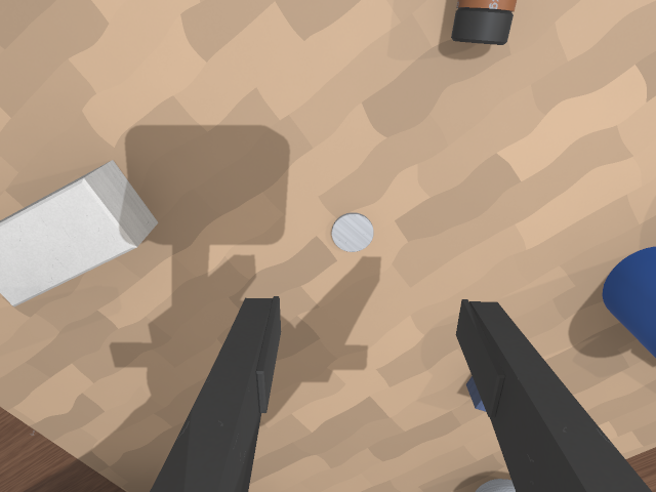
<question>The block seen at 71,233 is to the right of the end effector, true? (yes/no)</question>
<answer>No.</answer>
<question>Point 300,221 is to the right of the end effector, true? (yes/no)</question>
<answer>No.</answer>
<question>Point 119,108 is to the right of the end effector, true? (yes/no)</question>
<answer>No.</answer>
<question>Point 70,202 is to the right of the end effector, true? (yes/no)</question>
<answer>No.</answer>
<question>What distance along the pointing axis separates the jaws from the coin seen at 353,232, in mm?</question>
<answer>78 mm.</answer>
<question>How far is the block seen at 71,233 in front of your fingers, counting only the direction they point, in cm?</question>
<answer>5.3 cm.</answer>
